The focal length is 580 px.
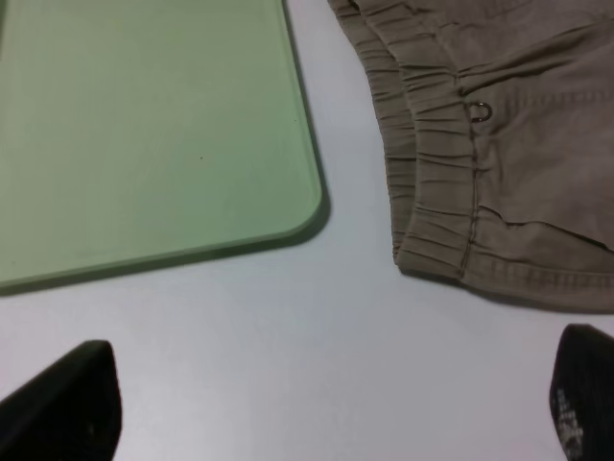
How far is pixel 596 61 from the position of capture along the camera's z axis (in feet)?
1.47

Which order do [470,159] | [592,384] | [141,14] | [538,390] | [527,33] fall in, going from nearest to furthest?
[592,384], [538,390], [470,159], [527,33], [141,14]

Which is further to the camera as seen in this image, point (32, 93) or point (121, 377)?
point (32, 93)

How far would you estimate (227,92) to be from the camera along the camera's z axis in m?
0.48

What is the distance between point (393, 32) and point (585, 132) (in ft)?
0.52

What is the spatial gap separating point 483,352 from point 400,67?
0.22 m

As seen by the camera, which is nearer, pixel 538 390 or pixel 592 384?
pixel 592 384

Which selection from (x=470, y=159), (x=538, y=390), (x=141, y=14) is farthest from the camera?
(x=141, y=14)

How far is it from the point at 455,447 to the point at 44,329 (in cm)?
26.3

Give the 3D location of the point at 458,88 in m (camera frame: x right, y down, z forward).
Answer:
(0.110, -0.101, 0.425)

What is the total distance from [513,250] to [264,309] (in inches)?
6.61

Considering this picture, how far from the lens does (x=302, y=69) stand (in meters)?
0.49

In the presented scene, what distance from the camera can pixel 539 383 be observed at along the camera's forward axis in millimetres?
344

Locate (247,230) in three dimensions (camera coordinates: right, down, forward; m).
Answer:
(-0.041, 0.001, 0.407)

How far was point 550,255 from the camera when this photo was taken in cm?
37.9

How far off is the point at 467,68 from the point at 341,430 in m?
0.27

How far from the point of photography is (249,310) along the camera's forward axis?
378mm

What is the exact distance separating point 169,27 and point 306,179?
0.21 metres

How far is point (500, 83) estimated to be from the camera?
0.43 metres

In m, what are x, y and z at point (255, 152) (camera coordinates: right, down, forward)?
(-0.039, -0.058, 0.445)

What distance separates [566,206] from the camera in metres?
0.39

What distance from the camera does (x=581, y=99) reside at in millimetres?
426

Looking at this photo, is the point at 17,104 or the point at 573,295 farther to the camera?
the point at 17,104
